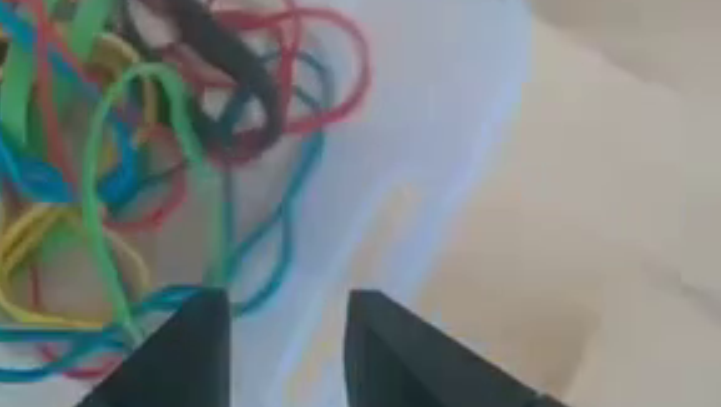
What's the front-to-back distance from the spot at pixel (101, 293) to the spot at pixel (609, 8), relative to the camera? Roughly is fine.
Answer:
43 millimeters.
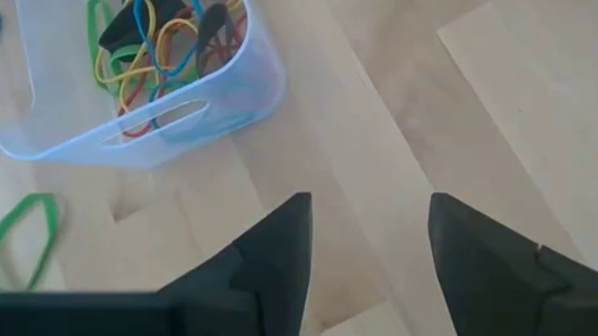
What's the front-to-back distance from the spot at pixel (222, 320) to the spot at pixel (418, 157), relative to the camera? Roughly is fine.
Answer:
179 millimeters.
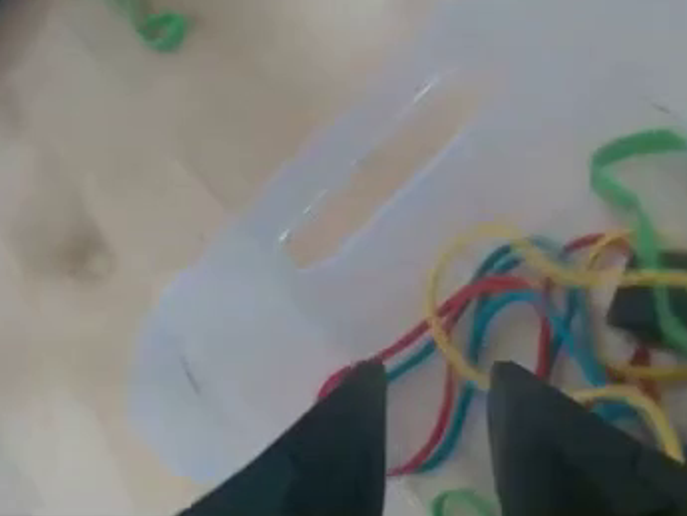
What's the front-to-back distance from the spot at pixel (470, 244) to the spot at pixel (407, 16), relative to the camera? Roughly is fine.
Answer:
40 millimeters.
